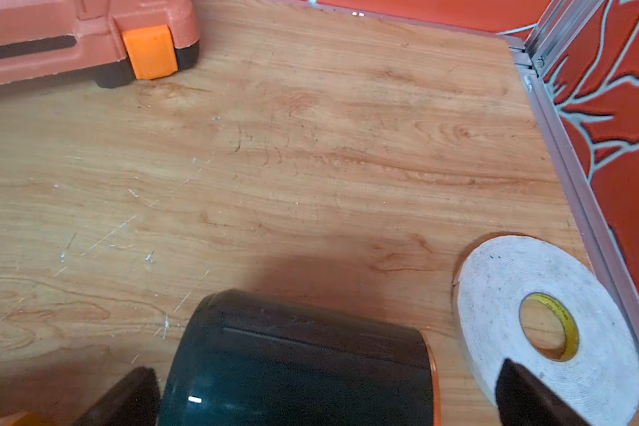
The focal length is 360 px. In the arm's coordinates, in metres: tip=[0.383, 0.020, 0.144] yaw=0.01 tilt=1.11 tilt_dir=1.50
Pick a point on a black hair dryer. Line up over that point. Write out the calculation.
Black hair dryer: pixel (298, 393)
Going straight down, the gripper lands at: (307, 409)
Error right in the picture ≈ -0.004 m
Error up in the picture ≈ 0.005 m
Picture right, in the arm's axes = (cos(yaw), sin(yaw)) = (cos(0.01), sin(0.01)) = (1.000, 0.010)
Picture up, in the arm's axes = (-sin(yaw), cos(yaw)) = (-0.010, 1.000)
Move = error right × picture right + error up × picture up = -0.004 × (1.000, 0.010) + 0.005 × (-0.010, 1.000) = (-0.004, 0.005) m
New position = tip + move = (0.383, 0.020) + (-0.004, 0.005) = (0.379, 0.025) m
Length of the move = √((-0.004)² + 0.005²) = 0.006 m
Lined up before moving (within 0.02 m)? 0.006 < 0.02, so yes
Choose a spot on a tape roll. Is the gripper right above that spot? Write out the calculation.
Tape roll: pixel (540, 328)
Going straight down, the gripper lands at: (307, 409)
Error right in the picture ≈ 0.169 m
Error up in the picture ≈ 0.056 m
Picture right, in the arm's axes = (cos(yaw), sin(yaw)) = (cos(0.01), sin(0.01)) = (1.000, 0.010)
Picture up, in the arm's axes = (-sin(yaw), cos(yaw)) = (-0.010, 1.000)
Move = error right × picture right + error up × picture up = 0.169 × (1.000, 0.010) + 0.056 × (-0.010, 1.000) = (0.168, 0.058) m
New position = tip + move = (0.383, 0.020) + (0.168, 0.058) = (0.551, 0.078) m
Length of the move = √(0.168² + 0.058²) = 0.178 m
Lined up (within 0.02 m)? 0.178 ≥ 0.02, so no
